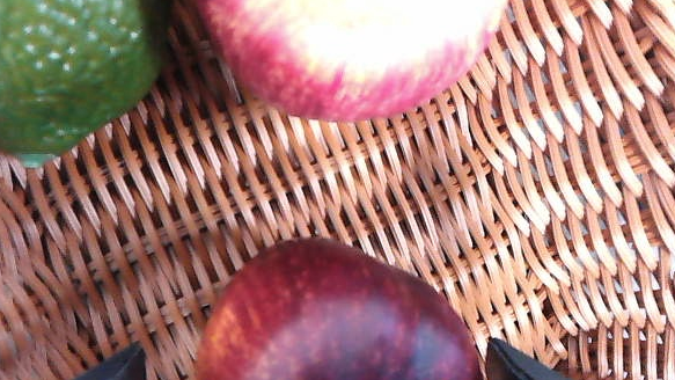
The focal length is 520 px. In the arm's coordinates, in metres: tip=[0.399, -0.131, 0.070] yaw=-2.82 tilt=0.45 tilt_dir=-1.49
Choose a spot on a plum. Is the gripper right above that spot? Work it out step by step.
Plum: pixel (338, 379)
Spot straight below the gripper: (322, 356)
Error right in the image: about 0.000 m
Error up in the image: about 0.000 m
Image right, in the arm's axes = (cos(yaw), sin(yaw)) = (cos(-2.82), sin(-2.82)) = (-0.949, -0.316)
Image up, in the arm's axes = (-sin(yaw), cos(yaw)) = (0.316, -0.949)
Move = error right * image right + error up * image up = 0.000 * (-0.949, -0.316) + 0.000 * (0.316, -0.949) = (0.000, 0.000) m
Target = tip + move = (0.399, -0.131) + (0.000, 0.000) = (0.399, -0.131) m
Length of the move = sqrt(0.000^2 + 0.000^2) = 0.000 m
Lined up (within 0.02 m)? 0.000 < 0.02, so yes
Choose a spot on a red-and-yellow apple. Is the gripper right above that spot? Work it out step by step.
Red-and-yellow apple: pixel (354, 27)
Spot straight below the gripper: (322, 356)
Error right in the image: about 0.003 m
Error up in the image: about 0.065 m
Image right, in the arm's axes = (cos(yaw), sin(yaw)) = (cos(-2.82), sin(-2.82)) = (-0.949, -0.316)
Image up, in the arm's axes = (-sin(yaw), cos(yaw)) = (0.316, -0.949)
Move = error right * image right + error up * image up = 0.003 * (-0.949, -0.316) + 0.065 * (0.316, -0.949) = (0.018, -0.063) m
Target = tip + move = (0.399, -0.131) + (0.018, -0.063) = (0.417, -0.194) m
Length of the move = sqrt(0.018^2 + (-0.063)^2) = 0.066 m
Lined up (within 0.02 m)? 0.066 >= 0.02, so no
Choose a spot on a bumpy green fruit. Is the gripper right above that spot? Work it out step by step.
Bumpy green fruit: pixel (43, 51)
Spot straight below the gripper: (322, 356)
Error right in the image: about -0.057 m
Error up in the image: about 0.064 m
Image right, in the arm's axes = (cos(yaw), sin(yaw)) = (cos(-2.82), sin(-2.82)) = (-0.949, -0.316)
Image up, in the arm's axes = (-sin(yaw), cos(yaw)) = (0.316, -0.949)
Move = error right * image right + error up * image up = -0.057 * (-0.949, -0.316) + 0.064 * (0.316, -0.949) = (0.074, -0.043) m
Target = tip + move = (0.399, -0.131) + (0.074, -0.043) = (0.473, -0.174) m
Length of the move = sqrt(0.074^2 + (-0.043)^2) = 0.086 m
Lined up (within 0.02 m)? 0.086 >= 0.02, so no
